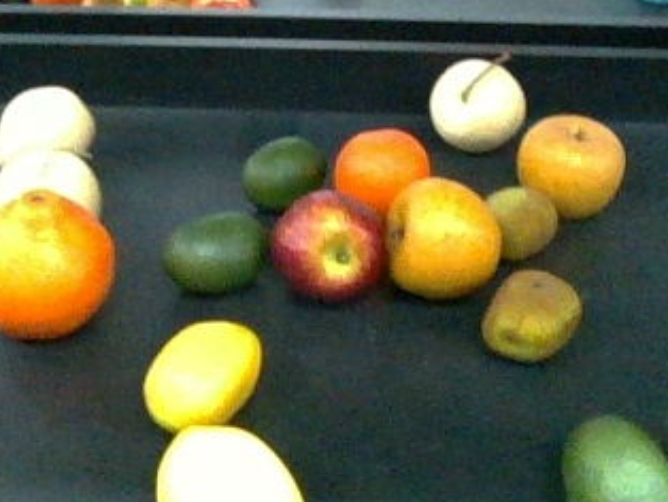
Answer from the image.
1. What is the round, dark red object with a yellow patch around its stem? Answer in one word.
Apple
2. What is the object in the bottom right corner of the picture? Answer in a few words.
A green, rounded fruit
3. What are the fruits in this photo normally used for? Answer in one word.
Eating
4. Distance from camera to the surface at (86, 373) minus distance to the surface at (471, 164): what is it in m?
Roughly -0.278 metres
